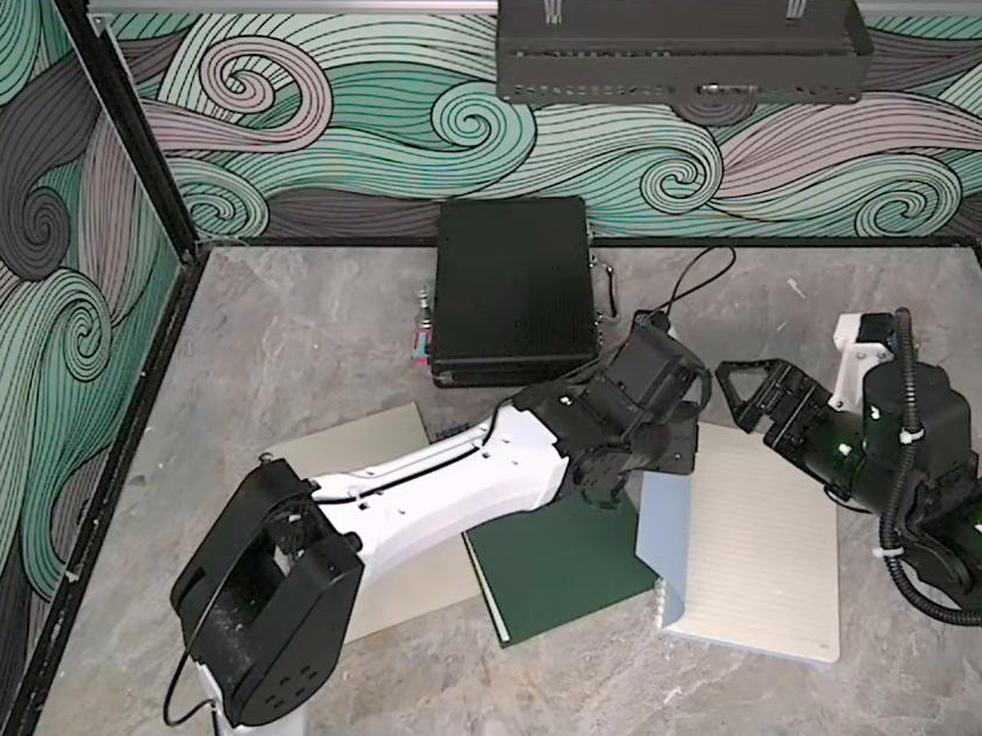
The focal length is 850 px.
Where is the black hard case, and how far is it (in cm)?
(509, 274), 118.1 cm
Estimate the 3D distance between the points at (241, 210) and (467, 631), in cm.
70.4
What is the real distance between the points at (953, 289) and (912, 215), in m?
0.14
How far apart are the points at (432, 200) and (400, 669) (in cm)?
64.7
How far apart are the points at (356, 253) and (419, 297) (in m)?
0.19
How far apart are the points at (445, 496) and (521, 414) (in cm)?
9.6
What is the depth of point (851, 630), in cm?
87.7
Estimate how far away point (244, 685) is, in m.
0.47
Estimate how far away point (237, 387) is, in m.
1.08
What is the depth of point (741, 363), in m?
0.73
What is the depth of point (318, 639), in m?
0.47
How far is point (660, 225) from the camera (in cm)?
126.3
